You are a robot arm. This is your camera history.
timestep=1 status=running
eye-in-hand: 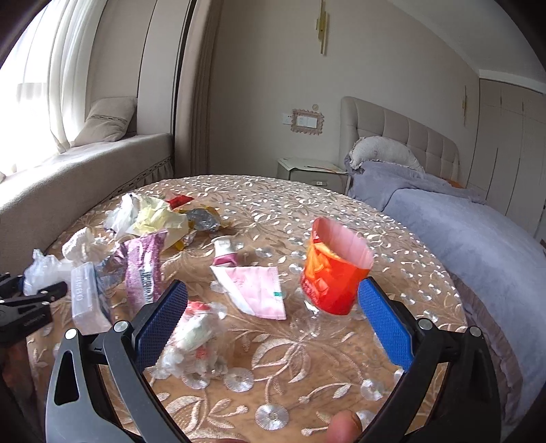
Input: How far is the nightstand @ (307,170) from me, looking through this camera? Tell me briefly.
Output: The depth of the nightstand @ (307,170) is 136.1 centimeters.
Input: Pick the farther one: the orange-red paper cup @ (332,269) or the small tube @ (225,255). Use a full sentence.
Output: Looking at the orange-red paper cup @ (332,269) and the small tube @ (225,255), the one further back is the small tube.
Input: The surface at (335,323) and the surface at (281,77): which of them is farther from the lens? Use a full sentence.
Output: Between the surface at (335,323) and the surface at (281,77), the one lying at greater depth is the surface at (281,77).
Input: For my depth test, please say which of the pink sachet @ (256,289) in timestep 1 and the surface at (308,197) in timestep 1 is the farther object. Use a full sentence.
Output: Given the pink sachet @ (256,289) in timestep 1 and the surface at (308,197) in timestep 1, the farther one from the lens is the surface at (308,197) in timestep 1.
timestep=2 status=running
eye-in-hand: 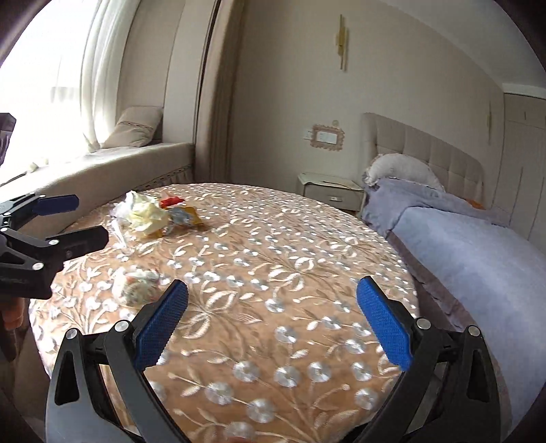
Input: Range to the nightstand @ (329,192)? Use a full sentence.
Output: From where the picture was taken, the nightstand @ (329,192) is about 141.7 centimeters away.
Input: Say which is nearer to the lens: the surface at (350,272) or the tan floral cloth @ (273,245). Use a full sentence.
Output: Of the tan floral cloth @ (273,245) and the surface at (350,272), the one nearer the lens is the surface at (350,272).
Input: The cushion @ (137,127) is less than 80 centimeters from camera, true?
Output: No
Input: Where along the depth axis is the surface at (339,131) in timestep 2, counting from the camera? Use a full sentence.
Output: The distance from the camera to the surface at (339,131) in timestep 2 is 157.0 centimeters.
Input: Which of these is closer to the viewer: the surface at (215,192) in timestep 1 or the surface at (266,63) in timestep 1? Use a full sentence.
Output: Of the surface at (266,63) in timestep 1 and the surface at (215,192) in timestep 1, the one nearer the lens is the surface at (215,192) in timestep 1.
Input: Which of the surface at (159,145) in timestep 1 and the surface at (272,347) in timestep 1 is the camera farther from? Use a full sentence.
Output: Of the pair the surface at (159,145) in timestep 1 and the surface at (272,347) in timestep 1, the one farther out is the surface at (159,145) in timestep 1.
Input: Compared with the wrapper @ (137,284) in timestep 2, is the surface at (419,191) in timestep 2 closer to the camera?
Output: No
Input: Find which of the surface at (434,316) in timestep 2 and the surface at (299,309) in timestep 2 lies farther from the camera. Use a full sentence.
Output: Given the surface at (434,316) in timestep 2 and the surface at (299,309) in timestep 2, the farther one from the lens is the surface at (434,316) in timestep 2.
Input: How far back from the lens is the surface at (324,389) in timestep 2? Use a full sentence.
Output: The camera is separated from the surface at (324,389) in timestep 2 by 14.2 centimeters.
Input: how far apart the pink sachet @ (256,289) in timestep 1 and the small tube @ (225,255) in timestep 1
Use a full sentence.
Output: The straight-line distance between the pink sachet @ (256,289) in timestep 1 and the small tube @ (225,255) in timestep 1 is 8.6 centimeters.
